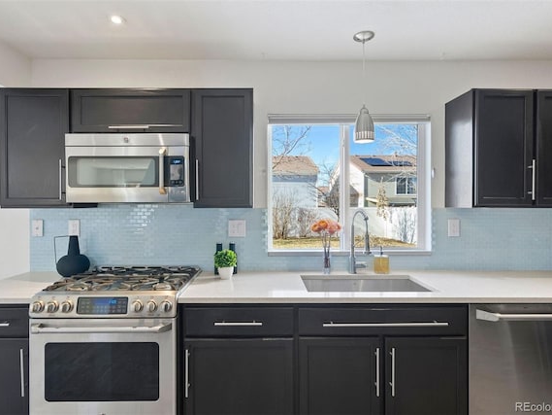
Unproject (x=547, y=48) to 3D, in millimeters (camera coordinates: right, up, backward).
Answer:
(1801, 1056, -2424)

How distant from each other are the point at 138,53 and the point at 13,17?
0.71m

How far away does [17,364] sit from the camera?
6.05 feet

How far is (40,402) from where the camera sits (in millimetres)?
1807

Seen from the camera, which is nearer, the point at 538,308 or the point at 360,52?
the point at 538,308

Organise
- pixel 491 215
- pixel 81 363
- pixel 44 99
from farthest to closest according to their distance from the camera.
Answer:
pixel 491 215 → pixel 44 99 → pixel 81 363

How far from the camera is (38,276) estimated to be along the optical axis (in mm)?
2402

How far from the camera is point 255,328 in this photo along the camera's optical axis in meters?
1.89

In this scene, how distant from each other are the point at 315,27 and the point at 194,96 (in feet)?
2.74

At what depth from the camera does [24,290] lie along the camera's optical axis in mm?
2012

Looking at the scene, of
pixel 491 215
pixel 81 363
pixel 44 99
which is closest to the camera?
pixel 81 363

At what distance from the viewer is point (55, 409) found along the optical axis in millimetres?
1812

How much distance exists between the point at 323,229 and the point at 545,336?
130 cm

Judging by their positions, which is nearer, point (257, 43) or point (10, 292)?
point (10, 292)

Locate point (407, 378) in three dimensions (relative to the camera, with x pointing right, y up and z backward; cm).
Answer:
(68, -89, -188)

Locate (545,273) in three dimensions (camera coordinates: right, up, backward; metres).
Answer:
(1.87, -0.46, -2.54)

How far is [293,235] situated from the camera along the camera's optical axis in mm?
2707

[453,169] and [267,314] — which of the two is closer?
[267,314]

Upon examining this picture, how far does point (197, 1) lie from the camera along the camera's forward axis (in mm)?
1846

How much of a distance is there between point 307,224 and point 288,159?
0.51m

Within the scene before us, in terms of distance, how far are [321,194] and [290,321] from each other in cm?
110

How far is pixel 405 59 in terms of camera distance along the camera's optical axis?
258cm

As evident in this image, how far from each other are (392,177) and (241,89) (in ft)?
4.26
